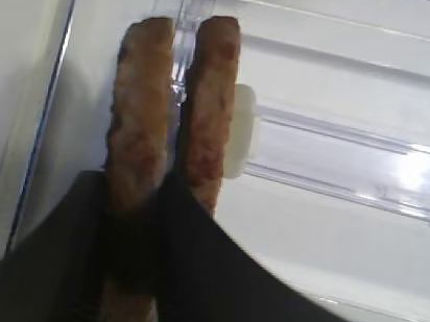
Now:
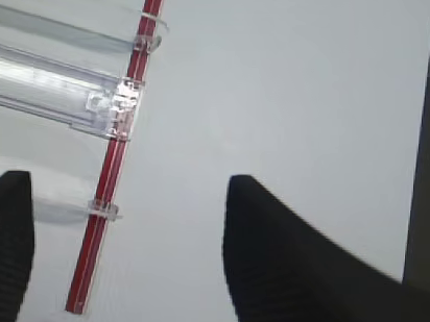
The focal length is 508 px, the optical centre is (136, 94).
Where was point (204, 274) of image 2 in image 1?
out of view
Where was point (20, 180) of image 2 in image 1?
on the gripper
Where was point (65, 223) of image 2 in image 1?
out of view
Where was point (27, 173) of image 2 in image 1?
on the gripper
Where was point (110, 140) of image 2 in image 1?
out of view
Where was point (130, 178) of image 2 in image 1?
out of view
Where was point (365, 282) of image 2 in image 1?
on the gripper
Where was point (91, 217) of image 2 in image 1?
out of view
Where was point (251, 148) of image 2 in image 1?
out of view
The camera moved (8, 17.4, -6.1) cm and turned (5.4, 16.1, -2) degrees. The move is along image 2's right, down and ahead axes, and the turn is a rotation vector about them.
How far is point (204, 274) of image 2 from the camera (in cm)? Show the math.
In image 1: out of view, so can't triangulate
Estimated depth: about 30.8 cm
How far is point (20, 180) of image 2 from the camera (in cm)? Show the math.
In image 1: it moves with the camera, so can't triangulate
Estimated depth: about 10.9 cm
